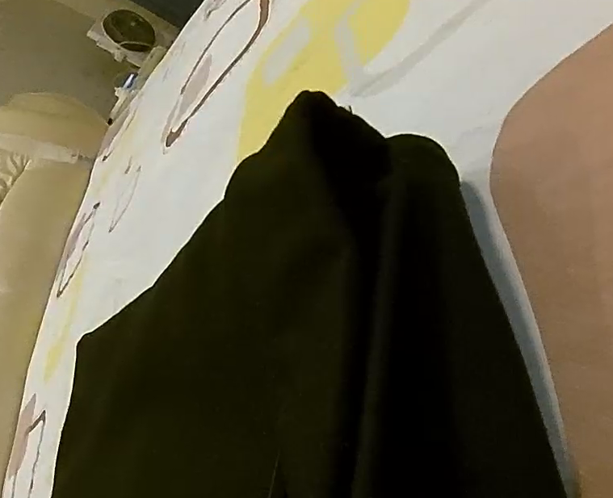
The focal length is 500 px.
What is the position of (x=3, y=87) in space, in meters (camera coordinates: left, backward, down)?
(1.503, -2.069, -0.866)

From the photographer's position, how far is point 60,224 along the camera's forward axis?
1499 mm

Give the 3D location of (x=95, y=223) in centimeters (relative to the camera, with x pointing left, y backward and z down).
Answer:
(47.4, -105.4, -7.0)

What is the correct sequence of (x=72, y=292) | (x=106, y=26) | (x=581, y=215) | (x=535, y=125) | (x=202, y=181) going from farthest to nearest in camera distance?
(x=106, y=26)
(x=72, y=292)
(x=202, y=181)
(x=535, y=125)
(x=581, y=215)

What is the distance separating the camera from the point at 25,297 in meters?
1.287

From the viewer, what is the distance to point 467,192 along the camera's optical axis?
6.54 inches

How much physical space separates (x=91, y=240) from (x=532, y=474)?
1028mm

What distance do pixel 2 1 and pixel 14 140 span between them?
169.2 centimetres

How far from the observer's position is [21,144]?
1627mm

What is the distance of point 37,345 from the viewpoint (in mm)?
1147

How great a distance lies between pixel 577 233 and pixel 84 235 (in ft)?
3.991

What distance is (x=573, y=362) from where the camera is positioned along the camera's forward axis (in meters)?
0.108

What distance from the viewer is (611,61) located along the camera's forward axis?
134 millimetres

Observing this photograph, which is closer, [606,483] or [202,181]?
[606,483]

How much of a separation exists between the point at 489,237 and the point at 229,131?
335 millimetres

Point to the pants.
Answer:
(296,309)

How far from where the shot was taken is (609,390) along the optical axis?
0.097 metres

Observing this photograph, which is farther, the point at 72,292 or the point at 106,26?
the point at 106,26
